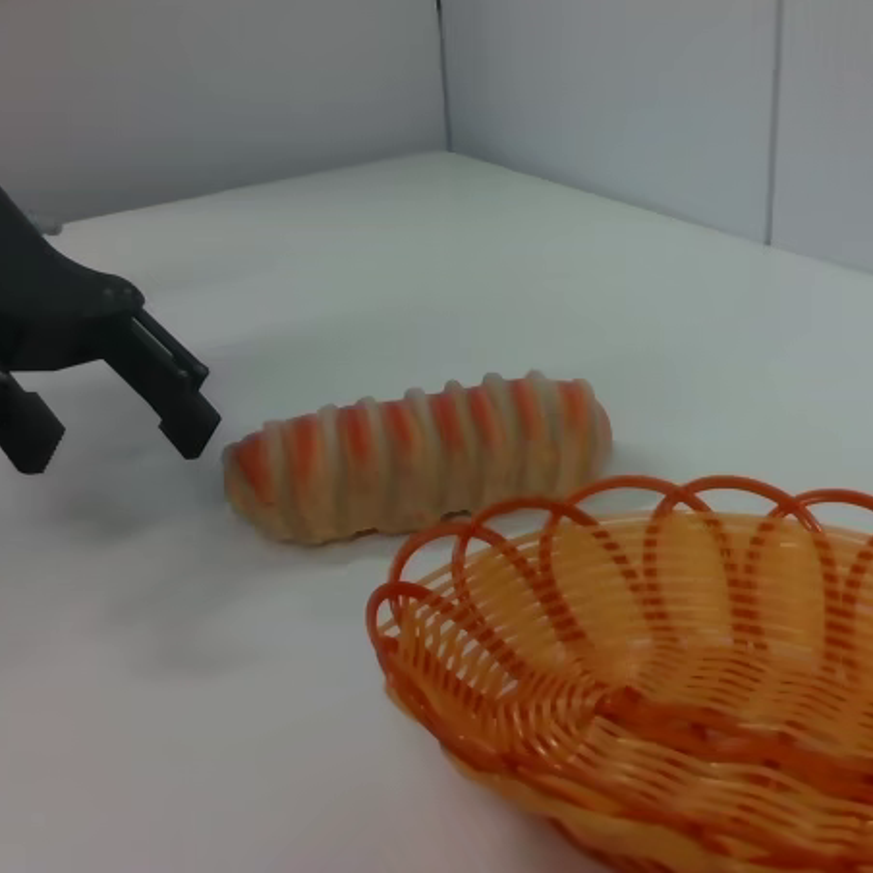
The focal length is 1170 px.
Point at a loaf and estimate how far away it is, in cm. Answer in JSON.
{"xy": [340, 472], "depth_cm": 42.4}
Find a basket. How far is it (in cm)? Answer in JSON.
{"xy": [698, 684], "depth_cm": 33.9}
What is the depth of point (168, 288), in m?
0.743
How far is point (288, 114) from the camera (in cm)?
97.5
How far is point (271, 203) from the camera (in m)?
0.923
